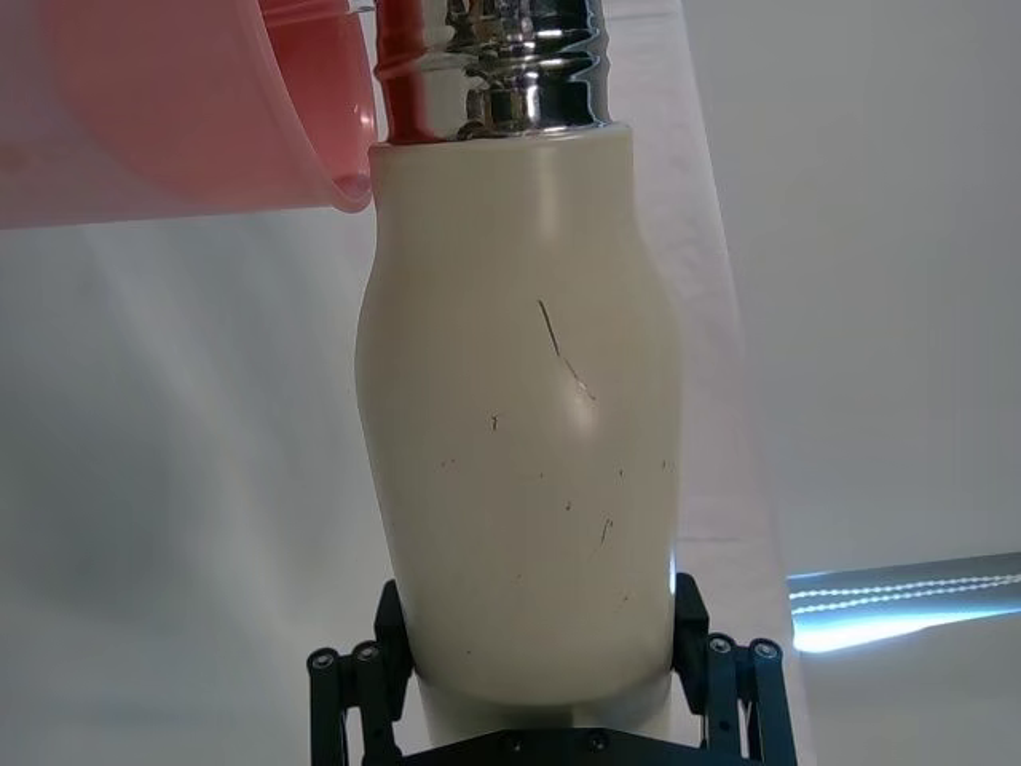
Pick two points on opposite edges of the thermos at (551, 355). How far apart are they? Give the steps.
Physical size ~ 6.0 cm
Endpoints: (356, 355), (680, 355)
Size in pixels = 680 - 356 = 324 px
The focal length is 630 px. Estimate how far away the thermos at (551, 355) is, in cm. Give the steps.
Depth = focal length * physical size / size in pixels = 630 * 6.0 / 324 = 11.7 cm
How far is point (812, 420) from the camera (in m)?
0.715
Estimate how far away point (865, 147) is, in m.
0.676
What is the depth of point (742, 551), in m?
0.545
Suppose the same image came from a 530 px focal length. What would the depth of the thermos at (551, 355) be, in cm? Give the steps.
Depth = focal length * physical size / size in pixels = 530 * 6.0 / 324 = 9.8 cm
